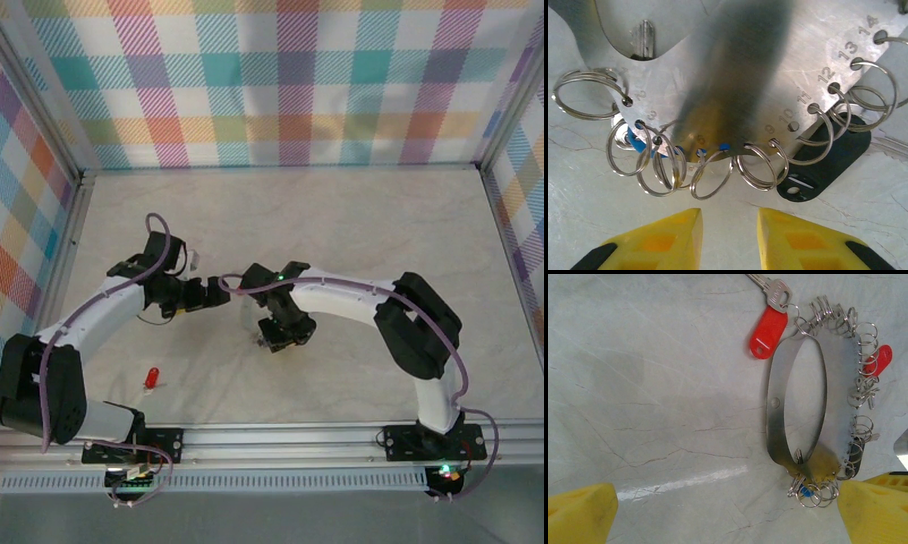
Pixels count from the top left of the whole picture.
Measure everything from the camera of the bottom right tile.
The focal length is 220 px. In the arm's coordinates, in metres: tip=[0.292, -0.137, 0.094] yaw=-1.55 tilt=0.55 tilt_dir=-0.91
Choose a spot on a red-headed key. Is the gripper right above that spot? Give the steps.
Red-headed key: at (768, 330)
Going straight down, the gripper lands at: (679, 445)
Offset right in the image ≈ 0.071 m
Offset up in the image ≈ 0.085 m
Image right, in the arm's axes = (cos(yaw), sin(yaw)) = (cos(-1.55), sin(-1.55)) = (0.021, -1.000)
Image up, in the arm's axes = (-sin(yaw), cos(yaw)) = (1.000, 0.021)
Move = offset right · image right + offset up · image up = 0.071 · (0.021, -1.000) + 0.085 · (1.000, 0.021) = (0.086, -0.069) m
New position = tip + move = (0.292, -0.137) + (0.086, -0.069) = (0.378, -0.206) m
Distance to move = √(0.086² + (-0.069)²) = 0.110 m
Lined up (within 0.02 m)? 0.110 ≥ 0.02, so no
